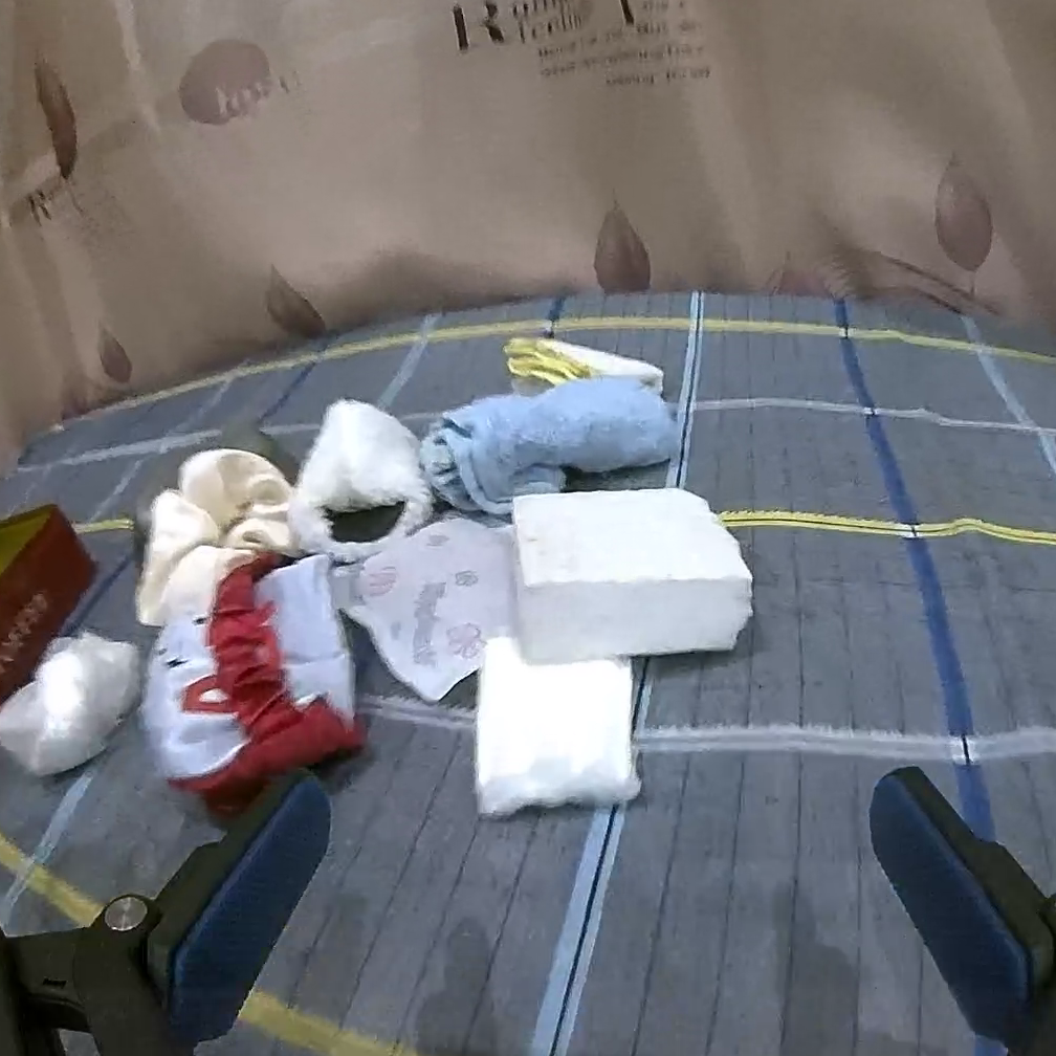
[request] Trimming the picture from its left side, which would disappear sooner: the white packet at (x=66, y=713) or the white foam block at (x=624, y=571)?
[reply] the white packet
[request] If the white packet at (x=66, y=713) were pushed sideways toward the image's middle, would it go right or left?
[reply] right
